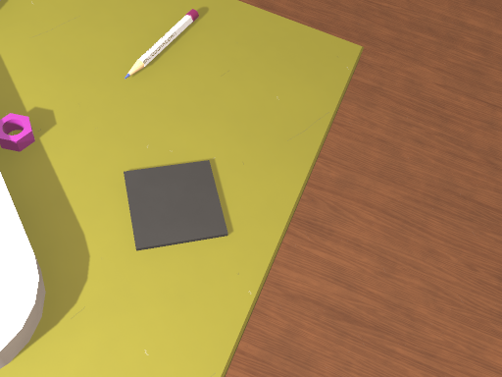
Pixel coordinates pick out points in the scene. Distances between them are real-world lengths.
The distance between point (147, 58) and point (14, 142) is 0.140 m.
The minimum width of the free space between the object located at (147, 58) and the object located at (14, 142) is 0.089 m.
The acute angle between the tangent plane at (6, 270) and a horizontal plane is 0°.
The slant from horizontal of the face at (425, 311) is 0°.
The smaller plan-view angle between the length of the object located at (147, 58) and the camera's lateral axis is 59°.
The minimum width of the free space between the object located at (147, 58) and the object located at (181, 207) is 0.096 m.
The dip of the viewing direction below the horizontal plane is 56°.
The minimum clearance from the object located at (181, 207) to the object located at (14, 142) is 0.078 m.
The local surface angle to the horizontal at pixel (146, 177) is 0°.
